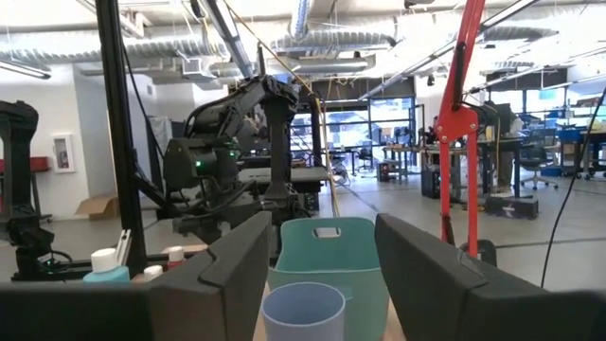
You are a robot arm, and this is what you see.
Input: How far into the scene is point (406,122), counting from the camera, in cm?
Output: The camera is 579.0 centimetres from point (406,122).
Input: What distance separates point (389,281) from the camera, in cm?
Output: Looks like 9.4 centimetres.
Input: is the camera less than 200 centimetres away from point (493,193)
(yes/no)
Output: no
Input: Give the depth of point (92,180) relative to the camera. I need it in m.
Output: That's 4.904 metres.
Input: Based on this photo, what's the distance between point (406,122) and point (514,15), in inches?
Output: Roughly 87.5 inches.
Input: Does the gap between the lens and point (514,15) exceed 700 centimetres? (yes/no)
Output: no
